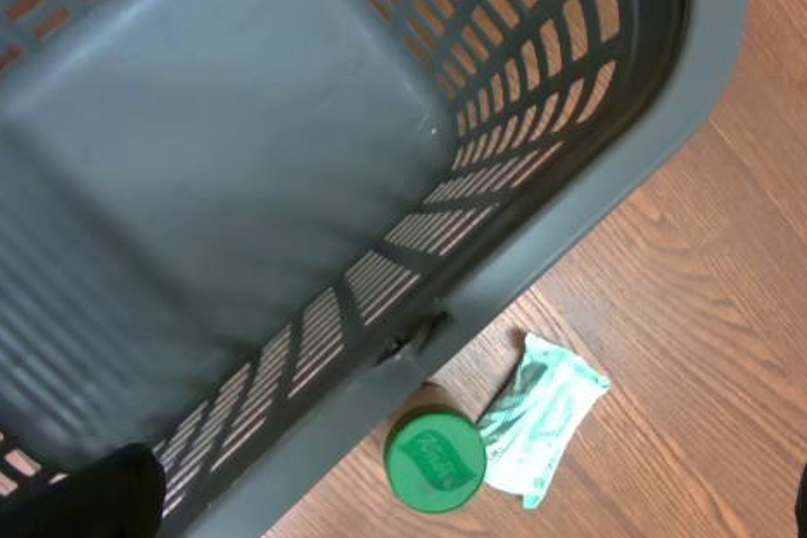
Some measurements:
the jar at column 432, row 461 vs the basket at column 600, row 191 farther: The jar
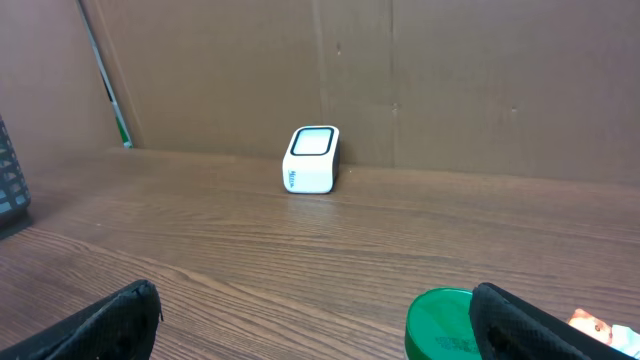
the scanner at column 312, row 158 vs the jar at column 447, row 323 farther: The scanner
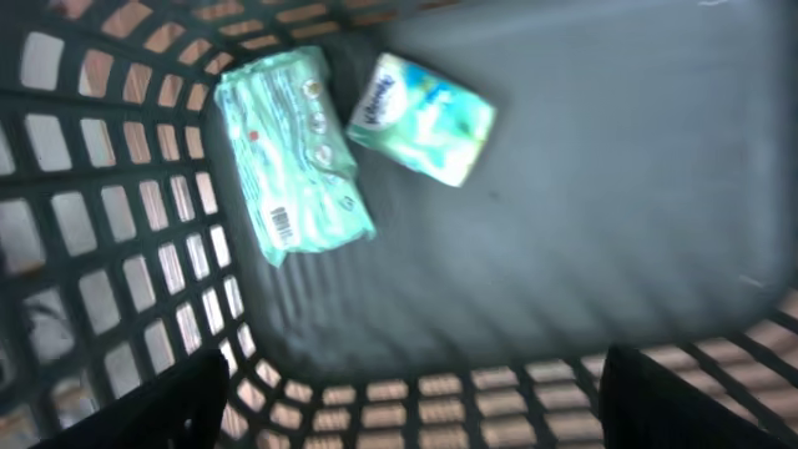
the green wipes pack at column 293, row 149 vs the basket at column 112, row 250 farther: The green wipes pack
